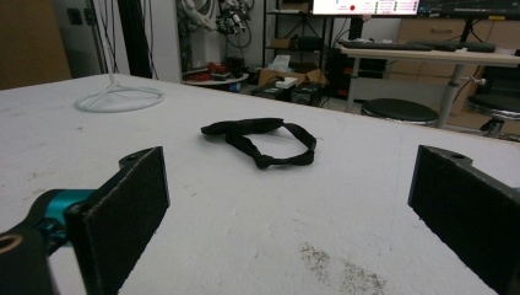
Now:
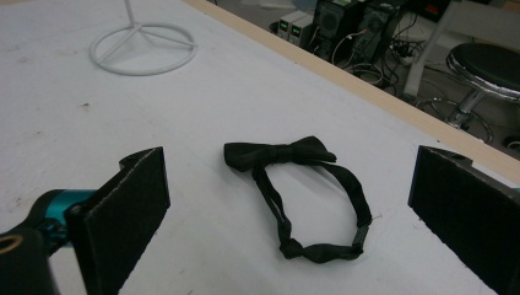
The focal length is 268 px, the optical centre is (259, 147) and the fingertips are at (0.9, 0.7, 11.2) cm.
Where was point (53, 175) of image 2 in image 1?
[60, 161]
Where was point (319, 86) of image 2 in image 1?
[263, 102]
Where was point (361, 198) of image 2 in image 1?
[306, 135]
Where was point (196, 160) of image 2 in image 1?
[180, 140]
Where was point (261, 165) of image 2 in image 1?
[231, 128]
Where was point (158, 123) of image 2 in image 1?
[144, 130]
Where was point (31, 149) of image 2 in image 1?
[36, 152]
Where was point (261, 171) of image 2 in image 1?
[232, 133]
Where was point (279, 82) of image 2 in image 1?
[232, 104]
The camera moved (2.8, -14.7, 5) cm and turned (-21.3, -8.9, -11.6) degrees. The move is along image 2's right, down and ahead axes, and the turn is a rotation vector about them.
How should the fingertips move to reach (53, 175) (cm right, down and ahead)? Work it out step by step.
Same point in image 1: (60, 161)
Lens distortion: small
Without the rotation = (60, 161) rotated by (21.3, 8.9, 11.6) degrees = (118, 26)
Parallax in y = 26 - 175 = -149 px
Pixels from centre = 26 - 147 = -121 px
Depth = (focal length × move down - pixels from centre × move ahead) / parallax = (268 × (-14.7) - (-121) × 5) / (-149) = (-3939.6 - (-605)) / (-149) = -3334.6 / (-149) = 22.4 cm
Right of the camera ≈ -17.5 cm
Down from the camera ≈ 2.4 cm
Offset = (right, down, depth) - fingertips = (-17.5, 2.4, 22.4) - (0.9, 0.7, 11.2) = (-18.4, 1.7, 11.2) cm
If I closed now, would that point be between the fingertips? no
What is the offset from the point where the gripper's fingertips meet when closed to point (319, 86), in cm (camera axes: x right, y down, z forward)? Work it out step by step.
Same point in image 1: (263, 102)
Lens distortion: small
Without the rotation = (263, 102) rotated by (21.3, 8.9, 11.6) degrees = (331, -8)
Parallax in y = -8 - 86 = -94 px
Pixels from centre = -8 - 147 = -155 px
Depth = (focal length × move down - pixels from centre × move ahead) / parallax = (268 × (-14.7) - (-155) × 5) / (-94) = (-3939.6 - (-775)) / (-94) = -3164.6 / (-94) = 33.7 cm
Right of the camera = (x - centre x) × depth / focal length = (319 - 259) × 33.7 / 268 = 7.5 cm
Down from the camera = (y - centre y) × depth / focal length = (86 - 147) × 33.7 / 268 = -7.7 cm
Offset = (right, down, depth) - fingertips = (7.5, -7.7, 33.7) - (0.9, 0.7, 11.2) = (6.6, -8.4, 22.5) cm
If I closed now, would that point be between the fingertips? no
